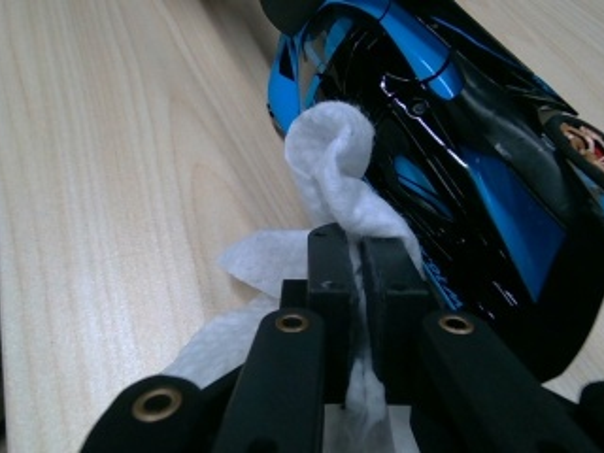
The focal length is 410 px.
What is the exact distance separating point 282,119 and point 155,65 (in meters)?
0.070

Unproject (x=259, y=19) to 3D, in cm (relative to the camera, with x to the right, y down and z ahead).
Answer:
(-2.2, -10.7, 21.1)

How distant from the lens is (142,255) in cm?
13.1

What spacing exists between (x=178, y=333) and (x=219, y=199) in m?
0.049

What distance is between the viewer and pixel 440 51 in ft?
0.280

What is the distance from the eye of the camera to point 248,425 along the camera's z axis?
1.91 inches

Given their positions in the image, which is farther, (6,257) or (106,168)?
(106,168)

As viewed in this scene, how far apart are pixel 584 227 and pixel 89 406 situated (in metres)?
0.124

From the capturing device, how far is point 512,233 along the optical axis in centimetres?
9.2

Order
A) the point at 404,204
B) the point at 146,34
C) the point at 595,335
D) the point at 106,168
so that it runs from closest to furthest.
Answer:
the point at 404,204
the point at 595,335
the point at 106,168
the point at 146,34

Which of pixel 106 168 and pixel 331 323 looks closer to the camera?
pixel 331 323

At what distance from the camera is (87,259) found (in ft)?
0.424

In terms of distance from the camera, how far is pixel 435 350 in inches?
2.40

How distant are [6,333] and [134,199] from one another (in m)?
0.054

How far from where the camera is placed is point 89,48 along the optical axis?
0.188m

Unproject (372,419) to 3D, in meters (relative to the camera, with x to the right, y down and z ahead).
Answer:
(0.013, 0.037, 0.077)

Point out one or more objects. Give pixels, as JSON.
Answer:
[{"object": "wipe", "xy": [338, 159]}]

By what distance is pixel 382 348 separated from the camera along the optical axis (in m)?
0.074
